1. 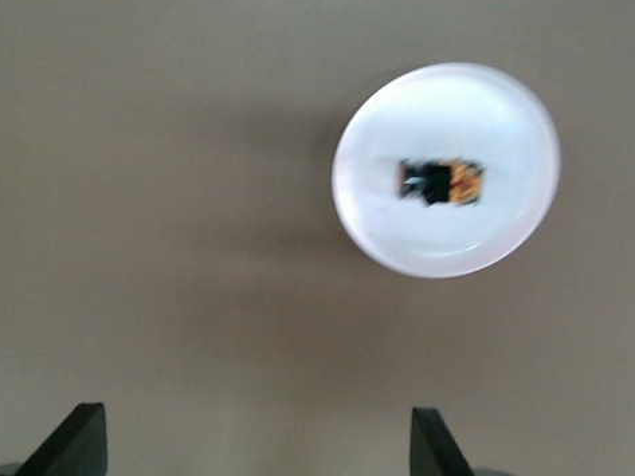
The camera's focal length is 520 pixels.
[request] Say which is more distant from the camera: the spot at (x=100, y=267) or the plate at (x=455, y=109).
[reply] The spot at (x=100, y=267) is further away.
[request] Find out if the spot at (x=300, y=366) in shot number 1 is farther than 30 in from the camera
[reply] Nope.
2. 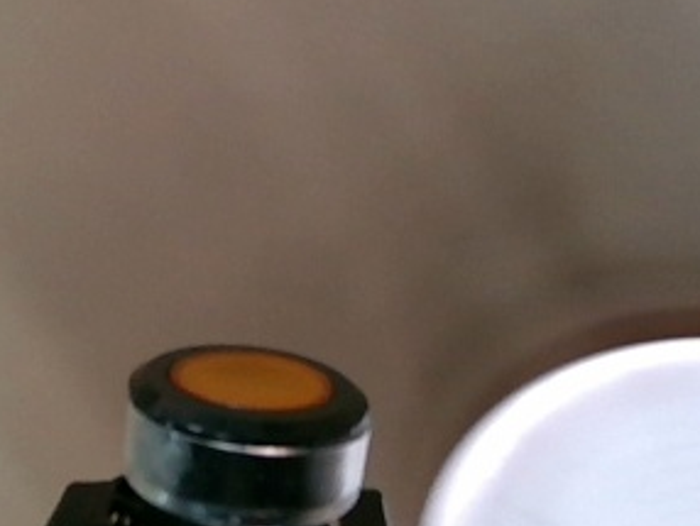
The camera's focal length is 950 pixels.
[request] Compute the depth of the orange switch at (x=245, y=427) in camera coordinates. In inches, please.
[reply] I'd estimate 4.9 in.
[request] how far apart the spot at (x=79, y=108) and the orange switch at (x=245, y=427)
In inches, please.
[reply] Looks like 9.2 in.
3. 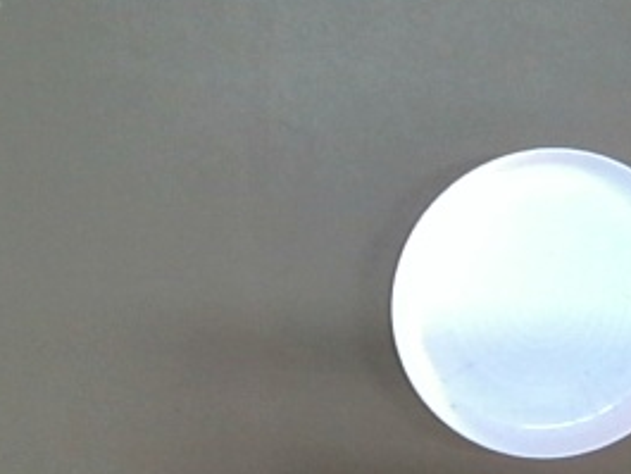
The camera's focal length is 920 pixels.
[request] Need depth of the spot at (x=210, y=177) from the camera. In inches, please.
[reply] 22.3 in.
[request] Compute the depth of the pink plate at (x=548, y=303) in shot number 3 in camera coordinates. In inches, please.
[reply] Somewhere near 21.7 in.
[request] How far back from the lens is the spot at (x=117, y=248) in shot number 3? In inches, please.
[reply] I'd say 22.6 in.
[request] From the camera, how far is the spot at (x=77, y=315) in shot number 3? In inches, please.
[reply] Roughly 22.8 in from the viewpoint.
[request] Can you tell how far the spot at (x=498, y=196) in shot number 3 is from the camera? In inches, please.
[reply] The depth is 21.5 in.
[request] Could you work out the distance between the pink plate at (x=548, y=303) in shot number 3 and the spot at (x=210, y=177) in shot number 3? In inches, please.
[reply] It's about 8.5 in.
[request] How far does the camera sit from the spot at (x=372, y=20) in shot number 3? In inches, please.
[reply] Estimated at 21.7 in.
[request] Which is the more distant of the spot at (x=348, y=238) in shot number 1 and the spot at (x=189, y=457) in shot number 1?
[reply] Probably the spot at (x=189, y=457) in shot number 1.
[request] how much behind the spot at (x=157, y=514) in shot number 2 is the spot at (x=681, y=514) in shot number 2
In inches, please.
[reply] by 6.6 in
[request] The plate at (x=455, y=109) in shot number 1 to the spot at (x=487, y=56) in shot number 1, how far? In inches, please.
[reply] Looks like 1.9 in.
